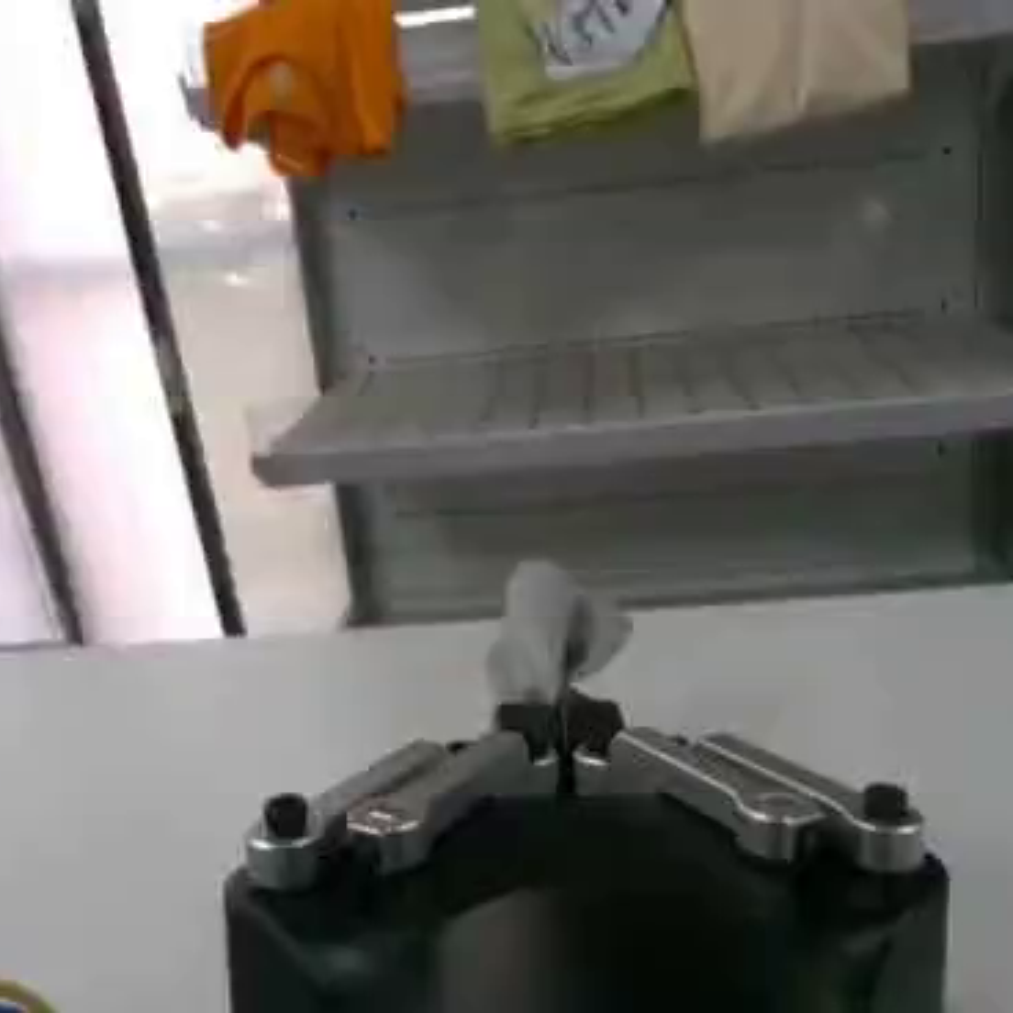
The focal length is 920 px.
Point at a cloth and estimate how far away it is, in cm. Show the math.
Position in the image: (306, 86)
Edges: (207, 89), (403, 89)
Span in pixels = 403 - 207 = 196 px
Physical span ≈ 18.9 cm
Distance = focal length · physical span / span in pixels = 920 · 18.9 / 196 = 88.7 cm
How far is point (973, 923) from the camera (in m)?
0.24
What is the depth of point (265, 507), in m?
1.14
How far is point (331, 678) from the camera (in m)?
0.40
